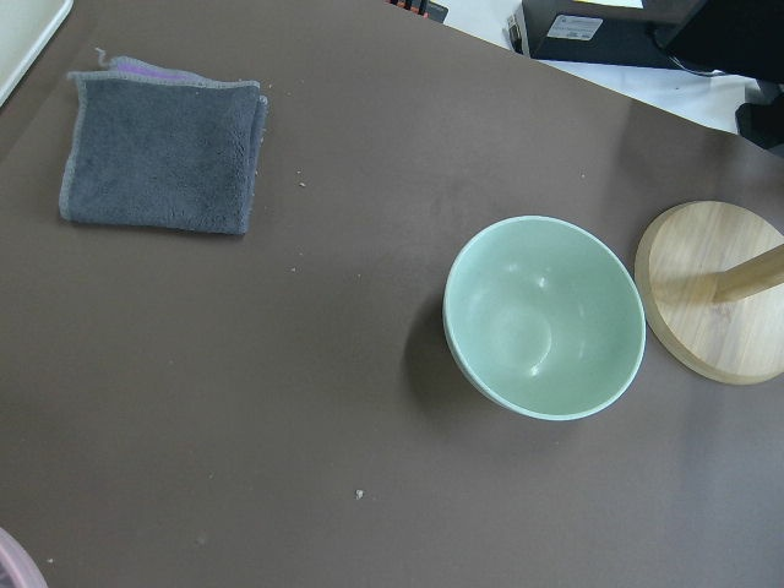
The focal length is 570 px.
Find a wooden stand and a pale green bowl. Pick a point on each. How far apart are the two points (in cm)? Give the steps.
Wooden stand: at (708, 263), depth ≈ 44.5 cm
Pale green bowl: at (545, 319), depth ≈ 40.6 cm
Gap in the image plane ≈ 14.5 cm
Depth gap = 44.5 - 40.6 = 3.9 cm
Total distance = √(gap in the image plane² + depth gap²) = √(14.5² + 3.9²) = 15.0 cm
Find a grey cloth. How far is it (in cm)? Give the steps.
Pixel: (167, 140)
Opposite edges: (73, 137), (259, 153)
Size in pixels = √((259 - 73)² + (153 - 137)²) = 187 px
True size ≈ 12.6 cm
Depth = focal length · true size / size in pixels = 570 · 12.6 / 187 = 38.4 cm
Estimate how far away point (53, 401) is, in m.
0.348
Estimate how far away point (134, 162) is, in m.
0.395
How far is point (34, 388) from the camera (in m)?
0.349
